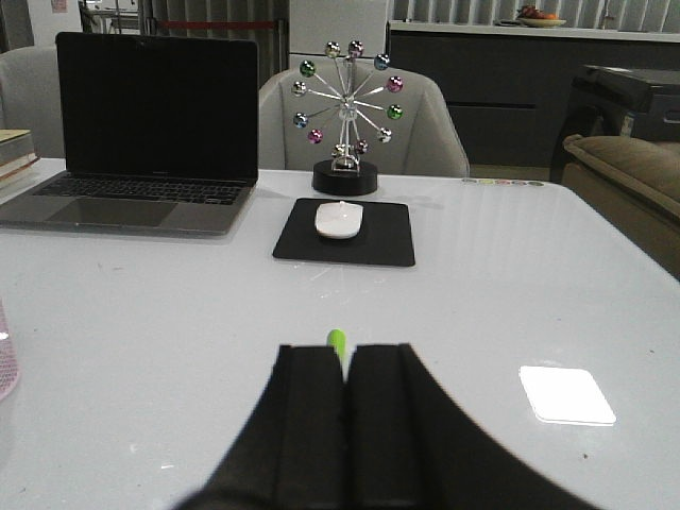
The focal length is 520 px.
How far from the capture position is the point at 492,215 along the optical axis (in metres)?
0.741

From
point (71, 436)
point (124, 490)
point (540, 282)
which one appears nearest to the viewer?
point (124, 490)

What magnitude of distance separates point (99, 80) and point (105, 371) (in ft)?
1.778

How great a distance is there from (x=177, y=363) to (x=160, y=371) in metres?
0.014

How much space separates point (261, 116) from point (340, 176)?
293 mm

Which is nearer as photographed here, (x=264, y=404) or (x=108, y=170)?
(x=264, y=404)

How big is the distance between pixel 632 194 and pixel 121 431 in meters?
1.319

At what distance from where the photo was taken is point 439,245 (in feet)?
2.096

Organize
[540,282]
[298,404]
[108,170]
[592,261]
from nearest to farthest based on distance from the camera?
[298,404] → [540,282] → [592,261] → [108,170]

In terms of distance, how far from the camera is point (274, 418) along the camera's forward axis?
90 millimetres

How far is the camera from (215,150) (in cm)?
80.7

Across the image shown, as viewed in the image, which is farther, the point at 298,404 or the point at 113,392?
the point at 113,392

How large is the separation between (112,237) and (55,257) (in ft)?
0.224

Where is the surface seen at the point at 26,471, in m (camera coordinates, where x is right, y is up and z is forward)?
(-0.186, -0.137, 0.315)

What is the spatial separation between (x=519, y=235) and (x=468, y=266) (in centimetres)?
13.0

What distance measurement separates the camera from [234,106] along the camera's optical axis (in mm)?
788

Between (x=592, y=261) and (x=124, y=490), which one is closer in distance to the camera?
(x=124, y=490)

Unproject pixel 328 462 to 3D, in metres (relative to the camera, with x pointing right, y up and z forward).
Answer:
(-0.001, -0.033, 0.080)

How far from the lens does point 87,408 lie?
14.38 inches

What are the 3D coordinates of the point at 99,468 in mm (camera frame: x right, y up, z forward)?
(-144, -137, 320)

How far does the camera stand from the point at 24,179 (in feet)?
2.666

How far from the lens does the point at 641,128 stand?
1661 millimetres

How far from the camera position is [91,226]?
642 mm
